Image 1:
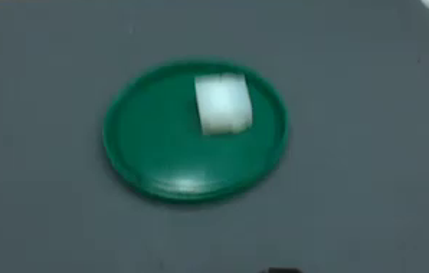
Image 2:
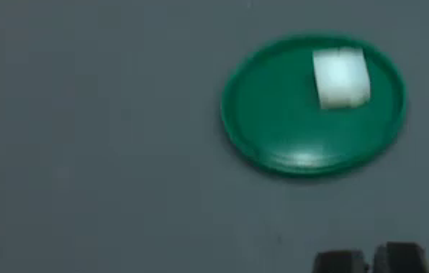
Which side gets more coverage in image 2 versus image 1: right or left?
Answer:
Left
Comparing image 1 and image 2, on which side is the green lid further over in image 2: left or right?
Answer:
Right
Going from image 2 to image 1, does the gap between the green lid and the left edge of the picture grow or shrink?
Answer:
Shrink
